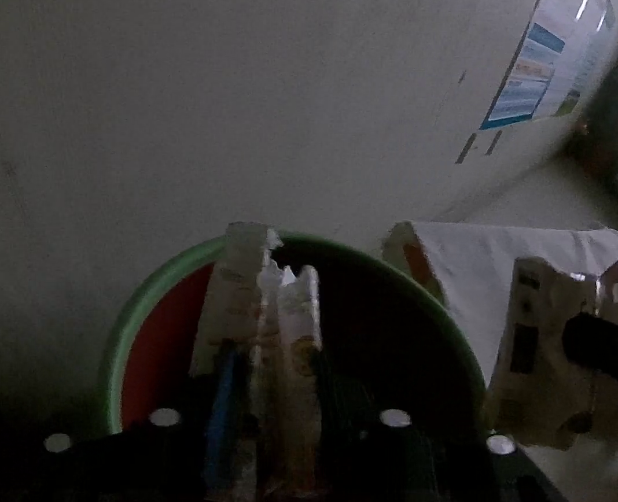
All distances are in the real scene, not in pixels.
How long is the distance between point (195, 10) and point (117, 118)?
0.099 metres

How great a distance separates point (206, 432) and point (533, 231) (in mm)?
448

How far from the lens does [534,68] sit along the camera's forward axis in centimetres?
63.9

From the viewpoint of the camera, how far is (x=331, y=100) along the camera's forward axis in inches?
14.18

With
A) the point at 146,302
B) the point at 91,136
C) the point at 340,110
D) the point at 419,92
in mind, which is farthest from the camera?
the point at 419,92

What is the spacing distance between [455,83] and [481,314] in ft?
1.269

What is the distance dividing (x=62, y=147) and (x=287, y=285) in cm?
20.8

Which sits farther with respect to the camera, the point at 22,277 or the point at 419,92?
the point at 419,92

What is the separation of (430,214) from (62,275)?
799mm

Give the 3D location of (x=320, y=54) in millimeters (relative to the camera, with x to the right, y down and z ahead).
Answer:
(15, -187, 302)

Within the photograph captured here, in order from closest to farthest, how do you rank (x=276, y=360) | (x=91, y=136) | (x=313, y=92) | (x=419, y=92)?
(x=276, y=360) → (x=91, y=136) → (x=313, y=92) → (x=419, y=92)

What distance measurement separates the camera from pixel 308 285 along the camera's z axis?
133 mm

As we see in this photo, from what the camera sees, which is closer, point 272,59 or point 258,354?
point 258,354

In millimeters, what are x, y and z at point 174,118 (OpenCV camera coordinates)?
(-107, -109, 260)

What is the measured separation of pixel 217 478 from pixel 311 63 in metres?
0.331

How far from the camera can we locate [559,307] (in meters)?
0.111

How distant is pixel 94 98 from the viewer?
0.200 m

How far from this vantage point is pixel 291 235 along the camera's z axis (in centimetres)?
25.6

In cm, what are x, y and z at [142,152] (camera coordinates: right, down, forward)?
(-13.6, -8.3, 26.3)

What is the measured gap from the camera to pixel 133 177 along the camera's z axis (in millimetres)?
275

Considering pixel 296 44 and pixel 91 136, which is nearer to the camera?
pixel 91 136

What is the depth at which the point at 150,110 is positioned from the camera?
23.9 centimetres

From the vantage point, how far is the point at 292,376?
99mm
